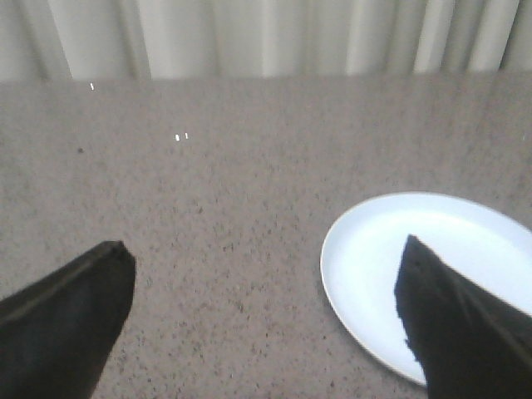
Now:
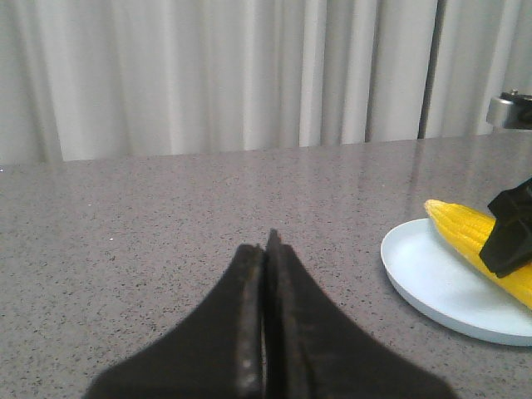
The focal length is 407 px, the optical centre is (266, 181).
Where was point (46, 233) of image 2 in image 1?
[136, 173]
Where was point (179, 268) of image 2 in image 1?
[271, 238]
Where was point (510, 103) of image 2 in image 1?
out of view
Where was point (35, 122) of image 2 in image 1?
[123, 34]
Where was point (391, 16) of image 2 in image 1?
out of view
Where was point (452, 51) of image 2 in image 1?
out of view
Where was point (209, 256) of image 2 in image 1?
[304, 226]
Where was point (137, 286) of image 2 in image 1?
[226, 257]
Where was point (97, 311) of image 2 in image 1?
[185, 284]
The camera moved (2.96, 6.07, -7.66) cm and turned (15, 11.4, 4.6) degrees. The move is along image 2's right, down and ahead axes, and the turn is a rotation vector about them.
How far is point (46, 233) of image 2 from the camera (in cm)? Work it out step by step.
Match in image 1: (136, 173)
Lens distortion: small
Corrected for the turn = (136, 173) rotated by (-15, -11.4, -4.6) degrees = (37, 302)
Parallax in y = 302 − 233 = 69 px
Pixels from centre = 302 − 181 = 121 px
Depth = (focal length × move down − pixels from centre × move ahead) / parallax = (407 × 6.07 − 121 × (-7.66)) / 69 = (2470.49 − (-926.86)) / 69 = 3397.35 / 69 = 49.2 cm
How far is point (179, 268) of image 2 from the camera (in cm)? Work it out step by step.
Match in image 1: (271, 238)
Lens distortion: small
Corrected for the turn = (271, 238) rotated by (-15, -11.4, -4.6) degrees = (196, 359)
Parallax in y = 359 − 268 = 91 px
Pixels from centre = 359 − 181 = 178 px
Depth = (focal length × move down − pixels from centre × move ahead) / parallax = (407 × 6.07 − 178 × (-7.66)) / 91 = (2470.49 − (-1363.48)) / 91 = 3833.97 / 91 = 42.1 cm
